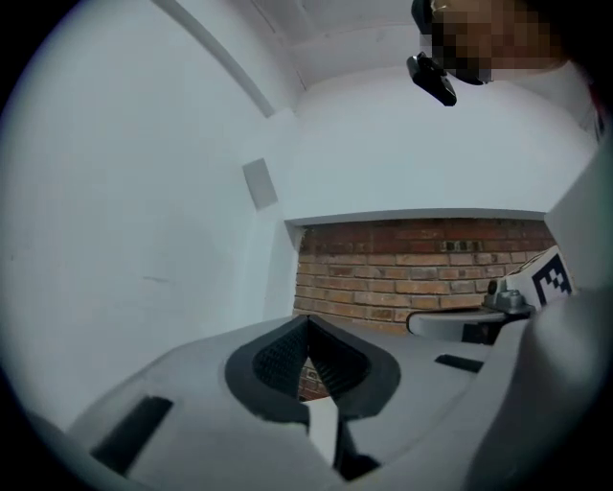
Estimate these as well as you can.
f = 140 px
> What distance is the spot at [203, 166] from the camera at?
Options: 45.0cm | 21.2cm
45.0cm
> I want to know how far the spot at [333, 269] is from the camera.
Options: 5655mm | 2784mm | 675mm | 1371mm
675mm
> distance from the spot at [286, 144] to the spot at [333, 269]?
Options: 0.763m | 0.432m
0.763m
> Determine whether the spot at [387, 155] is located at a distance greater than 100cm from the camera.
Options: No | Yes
No
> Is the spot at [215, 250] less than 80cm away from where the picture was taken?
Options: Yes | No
Yes
